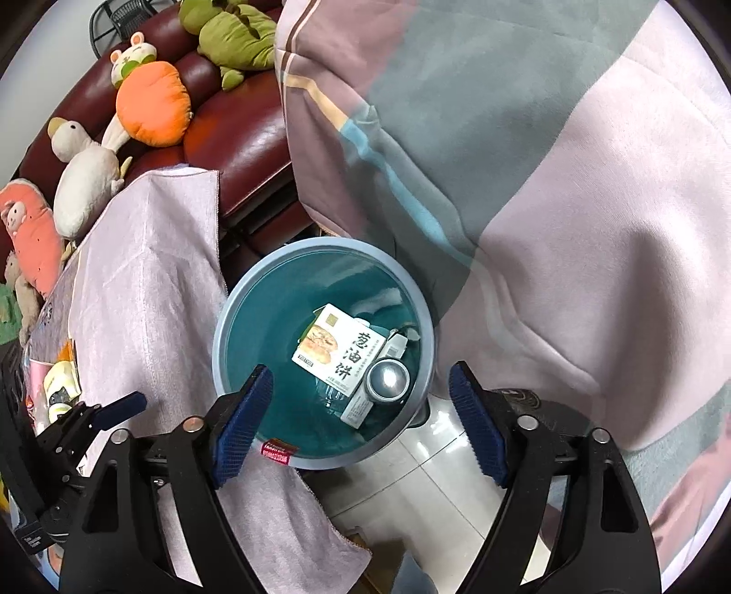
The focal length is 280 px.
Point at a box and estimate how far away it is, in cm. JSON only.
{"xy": [337, 354], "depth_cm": 37.1}
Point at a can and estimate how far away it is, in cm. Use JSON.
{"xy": [389, 382], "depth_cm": 30.2}
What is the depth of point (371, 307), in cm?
40.3
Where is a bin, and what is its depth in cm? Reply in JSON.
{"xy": [319, 245], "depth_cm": 29.2}
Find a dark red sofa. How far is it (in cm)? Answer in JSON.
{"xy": [237, 128], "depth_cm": 48.4}
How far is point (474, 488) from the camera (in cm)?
49.4
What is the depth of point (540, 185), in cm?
7.6
